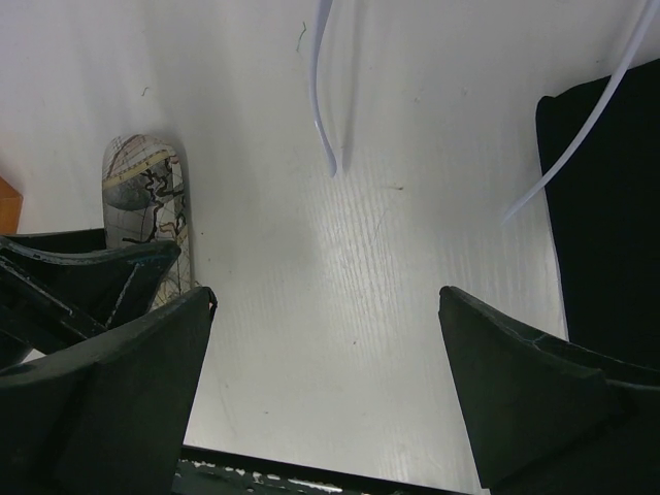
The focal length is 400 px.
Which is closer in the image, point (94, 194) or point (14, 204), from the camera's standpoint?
point (94, 194)

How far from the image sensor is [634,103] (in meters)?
0.173

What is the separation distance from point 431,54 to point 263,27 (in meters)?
0.110

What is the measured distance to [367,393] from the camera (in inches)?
10.99

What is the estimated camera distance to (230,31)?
0.264 meters

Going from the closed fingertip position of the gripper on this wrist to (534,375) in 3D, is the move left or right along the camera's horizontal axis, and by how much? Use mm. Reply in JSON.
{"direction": "right", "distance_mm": 44}

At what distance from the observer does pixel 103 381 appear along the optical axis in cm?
7.7

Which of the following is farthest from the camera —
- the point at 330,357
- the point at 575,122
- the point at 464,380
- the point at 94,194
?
the point at 94,194

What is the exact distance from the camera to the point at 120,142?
0.283m

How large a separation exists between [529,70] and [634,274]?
11.2 cm

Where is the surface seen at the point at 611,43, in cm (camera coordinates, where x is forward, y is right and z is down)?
(18.6, 13.1, -9.6)

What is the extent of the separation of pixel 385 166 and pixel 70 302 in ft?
0.625

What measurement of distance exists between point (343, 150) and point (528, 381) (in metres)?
0.191

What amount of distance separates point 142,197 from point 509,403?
10.38 inches

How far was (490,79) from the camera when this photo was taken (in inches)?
8.25

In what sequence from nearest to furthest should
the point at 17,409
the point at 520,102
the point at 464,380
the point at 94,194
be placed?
1. the point at 17,409
2. the point at 464,380
3. the point at 520,102
4. the point at 94,194

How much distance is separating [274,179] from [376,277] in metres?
0.095

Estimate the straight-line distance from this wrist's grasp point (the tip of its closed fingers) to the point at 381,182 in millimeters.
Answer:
116

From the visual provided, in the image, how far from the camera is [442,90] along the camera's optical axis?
0.721ft

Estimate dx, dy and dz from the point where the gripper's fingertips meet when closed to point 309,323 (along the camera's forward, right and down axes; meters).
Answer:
(0.136, -0.012, 0.036)

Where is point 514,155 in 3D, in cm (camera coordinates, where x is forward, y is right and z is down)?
(21.2, 9.8, -5.0)

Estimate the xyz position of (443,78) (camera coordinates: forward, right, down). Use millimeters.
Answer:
(218, 62, -93)

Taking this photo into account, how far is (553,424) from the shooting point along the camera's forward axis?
75mm

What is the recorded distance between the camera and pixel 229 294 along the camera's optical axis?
310mm

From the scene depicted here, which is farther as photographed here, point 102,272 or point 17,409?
point 102,272

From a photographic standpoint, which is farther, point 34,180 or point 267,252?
point 34,180

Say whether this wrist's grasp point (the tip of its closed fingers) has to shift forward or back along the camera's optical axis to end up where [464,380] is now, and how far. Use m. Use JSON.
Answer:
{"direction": "back", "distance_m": 0.026}
